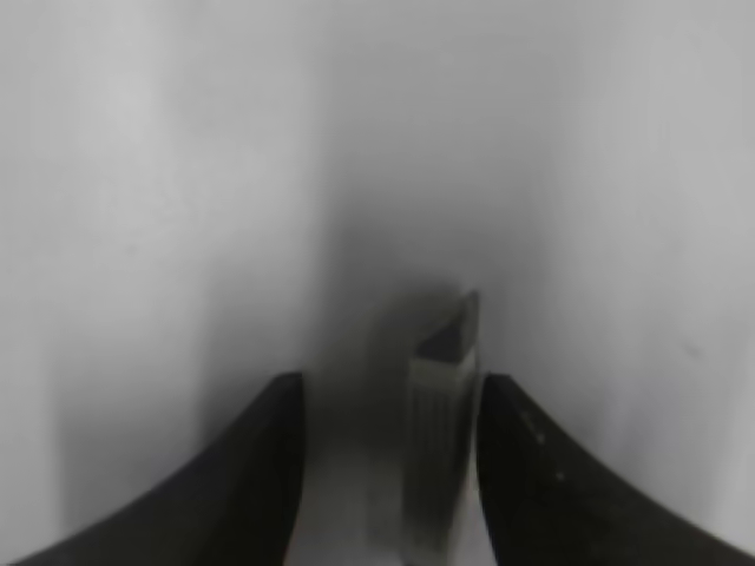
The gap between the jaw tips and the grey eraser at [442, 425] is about 1.8 cm.
